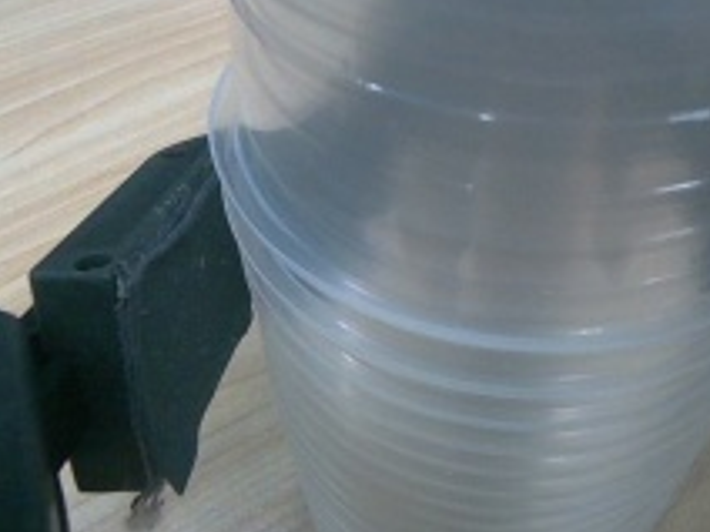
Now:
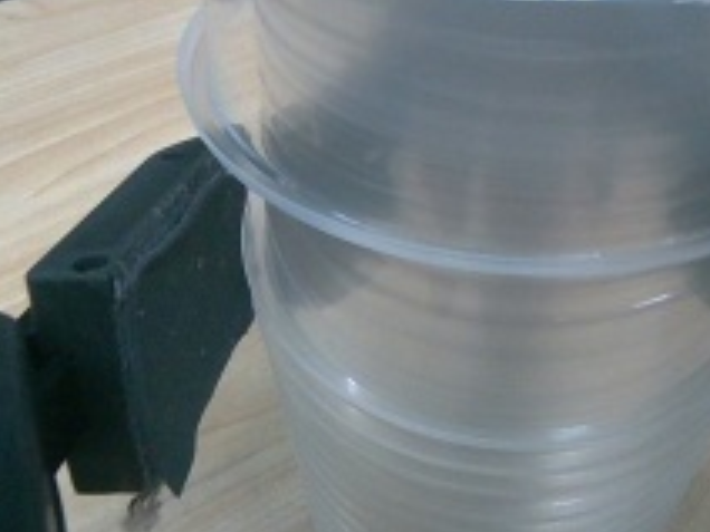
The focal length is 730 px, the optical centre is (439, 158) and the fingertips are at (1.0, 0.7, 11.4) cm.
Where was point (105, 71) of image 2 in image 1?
[84, 30]
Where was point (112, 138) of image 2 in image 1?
[90, 98]
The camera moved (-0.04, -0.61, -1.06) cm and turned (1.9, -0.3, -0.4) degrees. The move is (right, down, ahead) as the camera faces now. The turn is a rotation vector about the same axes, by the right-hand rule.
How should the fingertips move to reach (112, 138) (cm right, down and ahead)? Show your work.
In image 1: (90, 98)
Lens distortion: small
Corrected for the turn = (90, 98) rotated by (-1.9, 0.3, 0.4) degrees = (96, 120)
Parallax in y = 120 - 138 = -18 px
Pixels from centre = 120 - 158 = -38 px
Depth = (focal length * move down - pixels from centre * move ahead) / parallax = (730 * (-0.61) - (-38) * (-1.06)) / (-18) = (-445.3 - 40.28) / (-18) = -485.58 / (-18) = 27.0 cm
Right of the camera = (x - centre x) * depth / focal length = (112 - 439) * 27.0 / 730 = -12.1 cm
Down from the camera = (y - centre y) * depth / focal length = (138 - 158) * 27.0 / 730 = -0.7 cm
From the fingertips = (right, down, depth) - fingertips = (-12.1, -0.7, 27.0) - (1.0, 0.7, 11.4) = (-13.1, -1.4, 15.6) cm
Would the fingertips close on that exact spot? no
